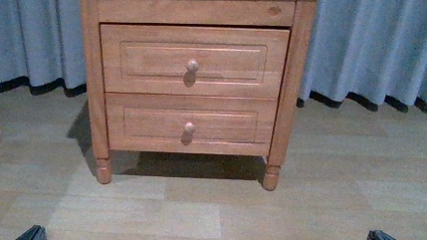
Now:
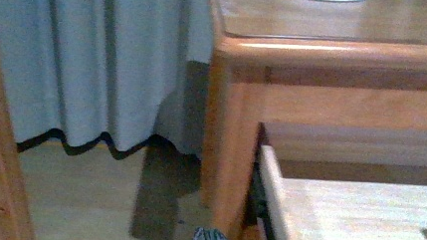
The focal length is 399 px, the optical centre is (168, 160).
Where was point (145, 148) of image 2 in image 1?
hidden
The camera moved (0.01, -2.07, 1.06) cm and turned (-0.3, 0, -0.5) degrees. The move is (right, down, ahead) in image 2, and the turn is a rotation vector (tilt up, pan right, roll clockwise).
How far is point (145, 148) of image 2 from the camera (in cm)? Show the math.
Same point in image 1: hidden, so can't triangulate
Estimated depth ≈ 122.4 cm
